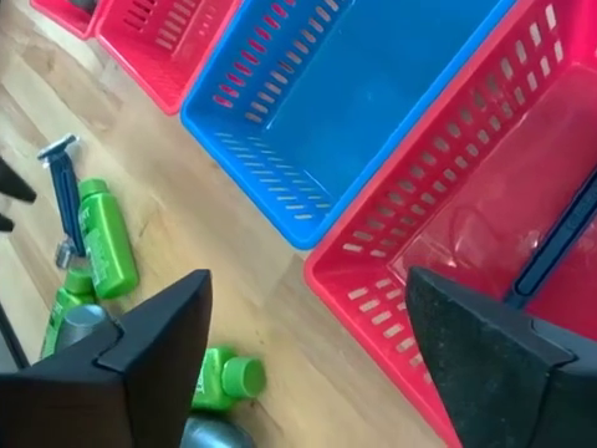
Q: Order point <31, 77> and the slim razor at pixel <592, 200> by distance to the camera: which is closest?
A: The slim razor at pixel <592, 200>
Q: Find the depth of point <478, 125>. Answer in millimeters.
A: 170 millimeters
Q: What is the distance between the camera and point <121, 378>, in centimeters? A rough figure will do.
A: 6 centimeters
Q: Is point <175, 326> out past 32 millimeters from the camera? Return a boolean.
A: True
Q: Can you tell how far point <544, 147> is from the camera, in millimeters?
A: 179 millimeters
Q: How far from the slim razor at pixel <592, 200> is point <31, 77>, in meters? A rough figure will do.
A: 0.51 meters
